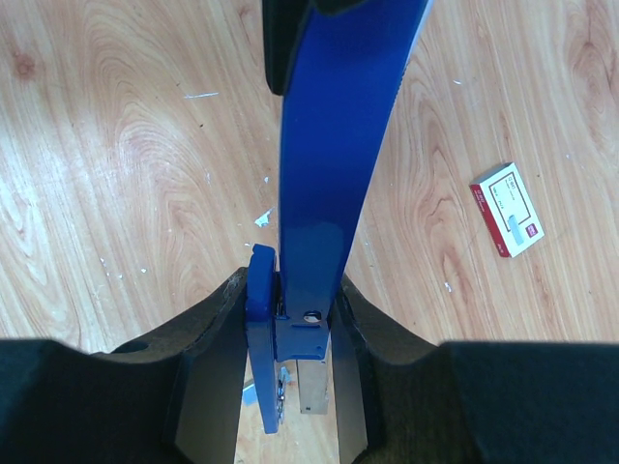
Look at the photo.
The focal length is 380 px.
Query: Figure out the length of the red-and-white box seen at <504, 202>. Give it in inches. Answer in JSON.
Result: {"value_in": 2.8}
